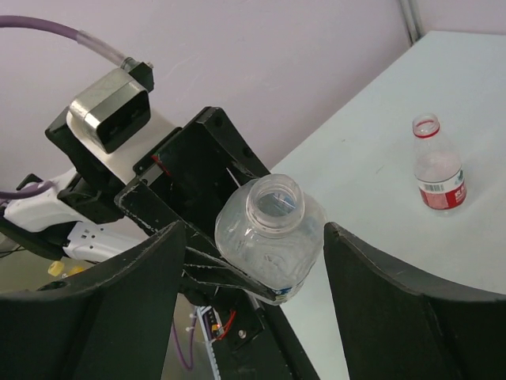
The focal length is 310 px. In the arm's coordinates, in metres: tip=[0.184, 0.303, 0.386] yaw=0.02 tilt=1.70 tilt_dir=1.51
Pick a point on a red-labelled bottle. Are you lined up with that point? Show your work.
Red-labelled bottle: at (438, 165)
Where the gripper would land, going straight down: (299, 272)
Error right in the picture ~ 0.129 m
Error up in the picture ~ 0.232 m
Picture right, in the arm's axes = (cos(yaw), sin(yaw)) = (cos(0.02), sin(0.02)) = (1.000, 0.020)
Picture up, in the arm's axes = (-sin(yaw), cos(yaw)) = (-0.020, 1.000)
Move = error right * picture right + error up * picture up = 0.129 * (1.000, 0.020) + 0.232 * (-0.020, 1.000) = (0.124, 0.235) m
Goal = tip + move = (0.184, 0.303) + (0.124, 0.235) = (0.308, 0.538) m
Length of the move = sqrt(0.124**2 + 0.235**2) = 0.266 m
Lined up (within 0.02 m)? 0.266 >= 0.02, so no
